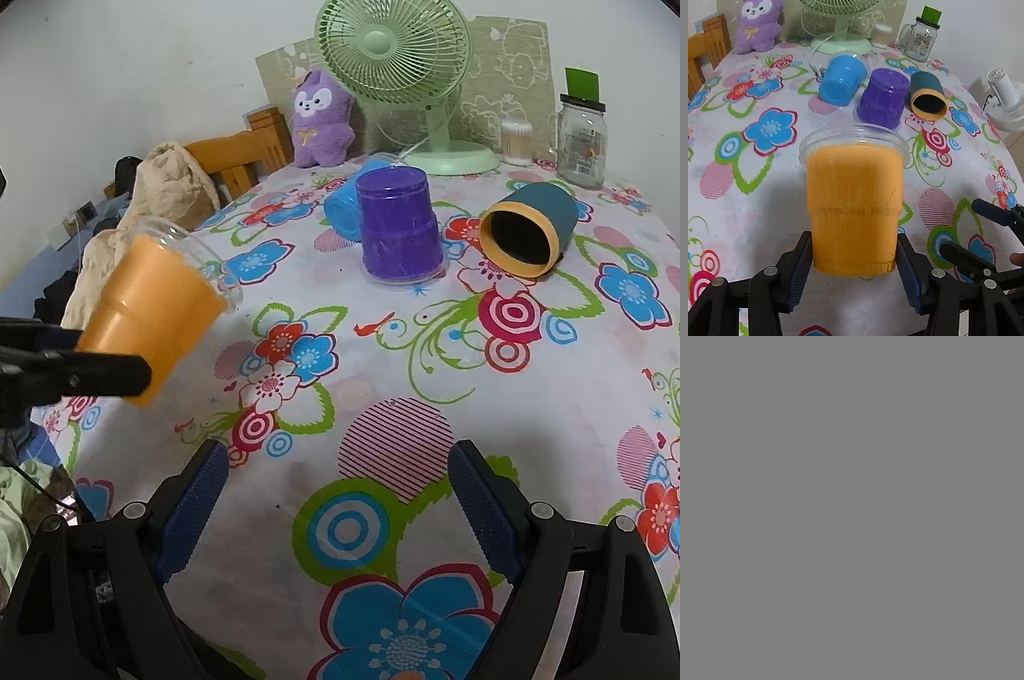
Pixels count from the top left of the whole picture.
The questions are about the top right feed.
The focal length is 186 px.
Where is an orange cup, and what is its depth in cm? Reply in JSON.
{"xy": [854, 206], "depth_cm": 9.3}
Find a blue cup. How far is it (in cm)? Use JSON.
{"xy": [843, 79], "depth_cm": 23.9}
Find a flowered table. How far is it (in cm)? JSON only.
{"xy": [735, 230], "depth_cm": 17.4}
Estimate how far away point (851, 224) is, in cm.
9.3
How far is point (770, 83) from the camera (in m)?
0.296
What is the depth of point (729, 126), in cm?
23.7
